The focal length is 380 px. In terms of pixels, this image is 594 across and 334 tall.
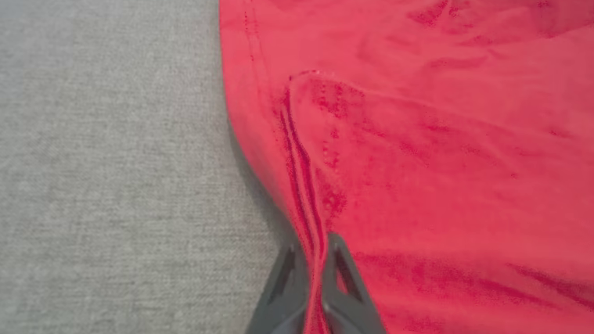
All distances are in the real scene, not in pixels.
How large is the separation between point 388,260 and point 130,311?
0.07m

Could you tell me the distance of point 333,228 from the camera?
0.380 feet

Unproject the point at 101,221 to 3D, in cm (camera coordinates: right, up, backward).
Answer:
(-5.7, -1.6, -11.4)

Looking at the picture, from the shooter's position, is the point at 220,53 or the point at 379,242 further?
the point at 220,53

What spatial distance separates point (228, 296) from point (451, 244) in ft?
0.22

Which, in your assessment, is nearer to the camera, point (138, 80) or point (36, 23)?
point (138, 80)

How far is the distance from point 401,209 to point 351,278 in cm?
4.7

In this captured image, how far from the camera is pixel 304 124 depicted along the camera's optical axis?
0.465 ft

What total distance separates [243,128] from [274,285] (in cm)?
7.1

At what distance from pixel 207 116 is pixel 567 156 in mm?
147

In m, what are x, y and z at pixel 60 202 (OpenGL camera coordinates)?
(-0.071, -0.011, -0.118)

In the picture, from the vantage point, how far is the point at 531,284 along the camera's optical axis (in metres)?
0.11

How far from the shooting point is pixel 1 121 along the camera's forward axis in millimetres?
141

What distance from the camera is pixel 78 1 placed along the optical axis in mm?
214

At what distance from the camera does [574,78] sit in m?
0.20

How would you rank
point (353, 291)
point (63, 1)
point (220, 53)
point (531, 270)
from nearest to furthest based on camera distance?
point (353, 291) < point (531, 270) < point (220, 53) < point (63, 1)

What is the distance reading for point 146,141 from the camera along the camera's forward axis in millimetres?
140

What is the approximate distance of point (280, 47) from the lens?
0.614 ft

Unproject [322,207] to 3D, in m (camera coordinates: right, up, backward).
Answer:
(0.008, -0.012, -0.116)

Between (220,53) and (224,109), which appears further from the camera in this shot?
(220,53)

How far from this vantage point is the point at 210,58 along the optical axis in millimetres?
183

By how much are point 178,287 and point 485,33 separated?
21.6 centimetres

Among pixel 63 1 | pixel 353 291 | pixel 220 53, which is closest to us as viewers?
pixel 353 291
